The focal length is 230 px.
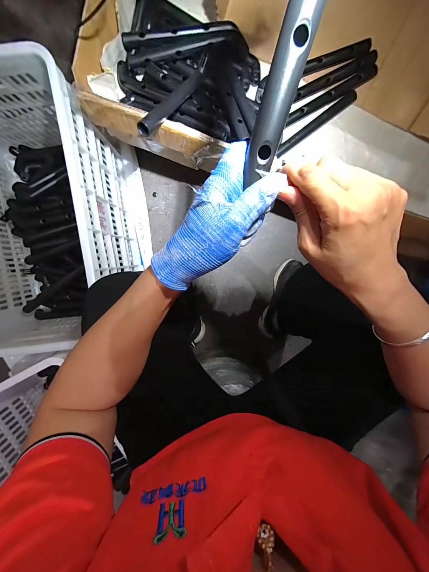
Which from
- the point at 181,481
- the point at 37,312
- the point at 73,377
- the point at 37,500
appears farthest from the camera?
the point at 37,312

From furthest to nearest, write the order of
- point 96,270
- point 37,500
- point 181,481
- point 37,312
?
1. point 37,312
2. point 96,270
3. point 181,481
4. point 37,500

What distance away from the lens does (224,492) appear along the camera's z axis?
201 millimetres

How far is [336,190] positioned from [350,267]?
2.40 inches

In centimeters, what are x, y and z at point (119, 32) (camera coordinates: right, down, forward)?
(-18.9, -50.6, 45.0)

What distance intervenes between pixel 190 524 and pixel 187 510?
0.036 ft

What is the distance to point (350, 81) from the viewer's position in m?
0.499

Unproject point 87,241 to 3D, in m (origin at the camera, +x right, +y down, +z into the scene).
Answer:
(-0.243, -0.085, 0.432)

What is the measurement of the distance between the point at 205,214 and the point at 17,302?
0.762 metres

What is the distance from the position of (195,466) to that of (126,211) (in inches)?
26.67

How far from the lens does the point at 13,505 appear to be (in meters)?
0.171

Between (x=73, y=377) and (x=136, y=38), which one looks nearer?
(x=73, y=377)

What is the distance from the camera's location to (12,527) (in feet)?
0.516

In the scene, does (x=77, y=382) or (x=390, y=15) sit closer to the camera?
(x=77, y=382)

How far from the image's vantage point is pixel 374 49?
0.488 meters

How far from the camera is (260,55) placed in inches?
19.69

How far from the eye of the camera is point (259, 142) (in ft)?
0.569

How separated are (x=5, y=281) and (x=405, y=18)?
1164 millimetres

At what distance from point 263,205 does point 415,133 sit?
64.9cm

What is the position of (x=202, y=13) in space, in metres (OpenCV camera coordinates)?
(-0.027, -0.598, 0.495)

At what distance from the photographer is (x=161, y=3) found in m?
0.480

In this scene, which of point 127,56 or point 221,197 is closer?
point 221,197

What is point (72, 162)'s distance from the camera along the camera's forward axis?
416mm
